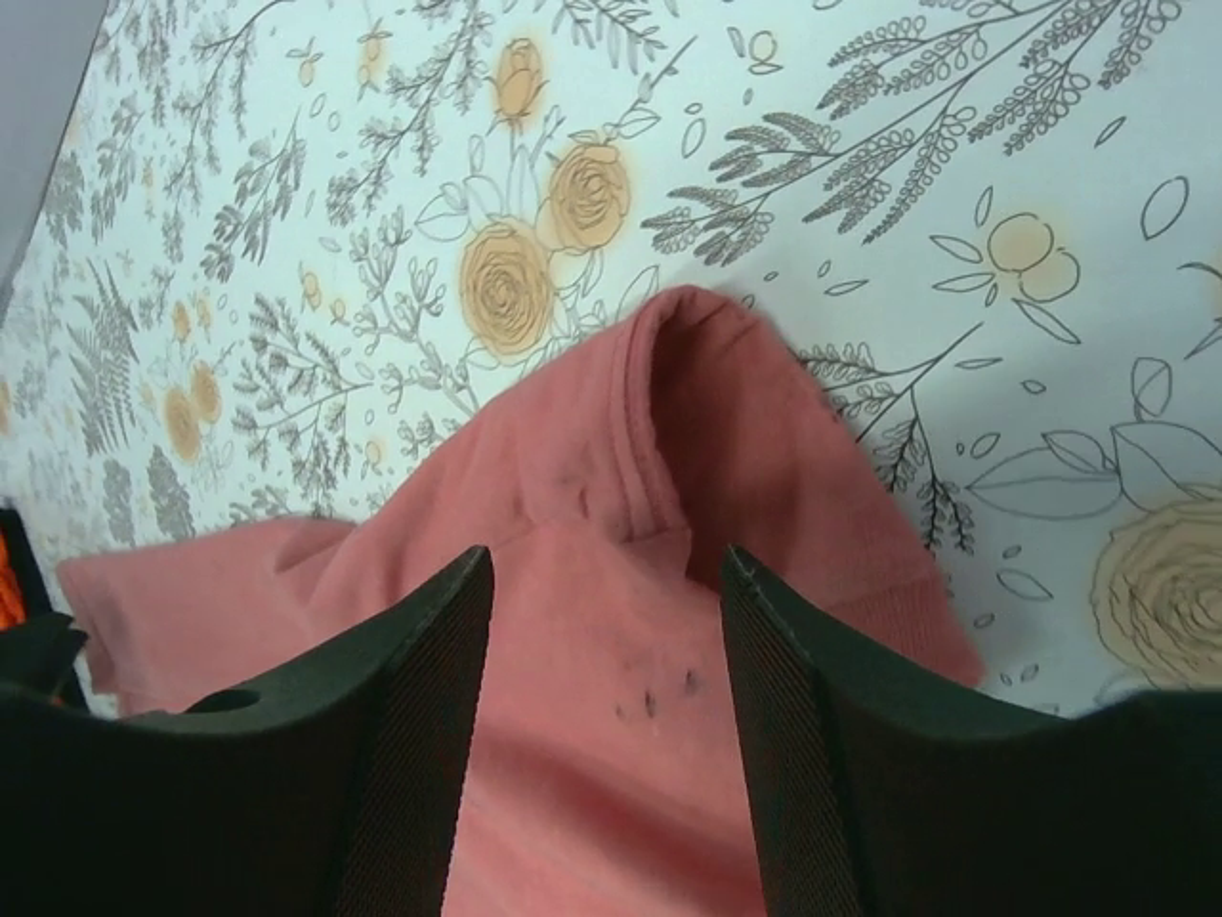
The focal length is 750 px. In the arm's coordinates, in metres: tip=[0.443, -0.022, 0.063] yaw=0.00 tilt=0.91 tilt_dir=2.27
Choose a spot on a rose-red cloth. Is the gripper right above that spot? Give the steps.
Rose-red cloth: at (676, 438)
Where the gripper would land: (673, 534)
Offset right in the image ≈ -0.009 m
Offset up in the image ≈ 0.019 m
Image right, in the arm's axes = (cos(yaw), sin(yaw)) = (cos(0.00), sin(0.00)) = (1.000, 0.000)
Image up, in the arm's axes = (-sin(yaw), cos(yaw)) = (0.000, 1.000)
Move = offset right × image right + offset up × image up = -0.009 × (1.000, 0.000) + 0.019 × (0.000, 1.000) = (-0.009, 0.019) m
Target = tip + move = (0.443, -0.022) + (-0.009, 0.019) = (0.434, -0.003) m
Length of the move = √((-0.009)² + 0.019²) = 0.021 m
Lined up (within 0.02 m)? 0.021 ≥ 0.02, so no
